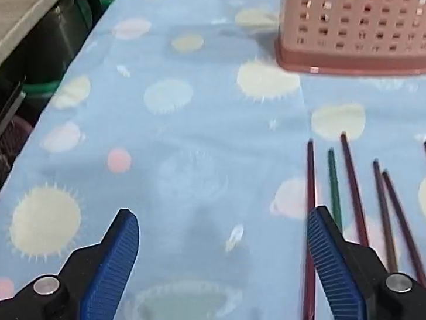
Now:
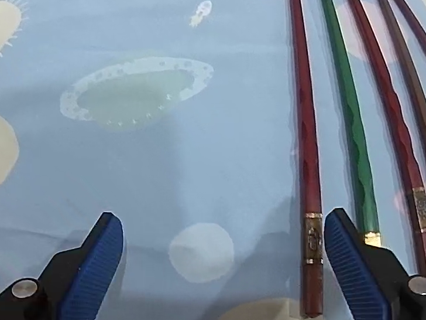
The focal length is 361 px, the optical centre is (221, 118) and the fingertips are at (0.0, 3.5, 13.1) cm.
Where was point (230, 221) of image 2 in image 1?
out of view
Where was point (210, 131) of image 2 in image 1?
out of view
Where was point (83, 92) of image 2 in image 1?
[141, 303]
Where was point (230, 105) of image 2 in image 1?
out of view
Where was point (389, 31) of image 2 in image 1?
[386, 247]
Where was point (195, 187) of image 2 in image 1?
out of view
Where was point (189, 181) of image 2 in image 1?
out of view
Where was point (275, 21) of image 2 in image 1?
[293, 248]
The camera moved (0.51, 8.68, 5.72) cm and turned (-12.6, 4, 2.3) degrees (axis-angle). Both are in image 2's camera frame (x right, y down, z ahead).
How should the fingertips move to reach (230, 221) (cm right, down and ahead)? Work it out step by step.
Same point in image 1: out of view, so can't triangulate
Depth by eye ≈ 13.7 cm
Right of the camera = (x - centre x) * depth / focal length = (230 - 221) * 13.7 / 361 = 0.3 cm
Down from the camera = (y - centre y) * depth / focal length = (221 - 118) * 13.7 / 361 = 3.9 cm
From the fingertips = (right, down, depth) - fingertips = (0.3, 3.9, 13.7) - (0.0, 3.5, 13.1) = (0.3, 0.4, 0.6) cm
Between the fingers? yes
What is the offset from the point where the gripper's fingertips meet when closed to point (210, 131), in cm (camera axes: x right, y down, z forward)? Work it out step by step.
Same point in image 1: out of view, so can't triangulate
Depth by eye ≈ 15.7 cm
Right of the camera = (x - centre x) * depth / focal length = (210 - 221) * 15.7 / 361 = -0.5 cm
Down from the camera = (y - centre y) * depth / focal length = (131 - 118) * 15.7 / 361 = 0.6 cm
From the fingertips = (right, down, depth) - fingertips = (-0.5, 0.6, 15.7) - (0.0, 3.5, 13.1) = (-0.5, -2.9, 2.6) cm
Between the fingers? no
